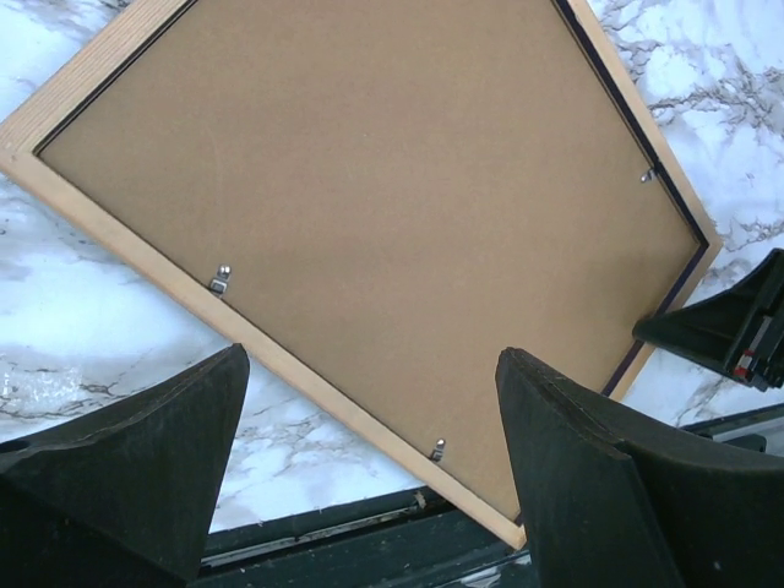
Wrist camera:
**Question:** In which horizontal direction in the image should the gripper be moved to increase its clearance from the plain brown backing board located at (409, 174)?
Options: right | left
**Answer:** left

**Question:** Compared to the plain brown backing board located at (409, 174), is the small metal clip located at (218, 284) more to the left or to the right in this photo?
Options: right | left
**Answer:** left

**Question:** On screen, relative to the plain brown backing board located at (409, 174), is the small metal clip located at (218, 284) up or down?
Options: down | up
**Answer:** down

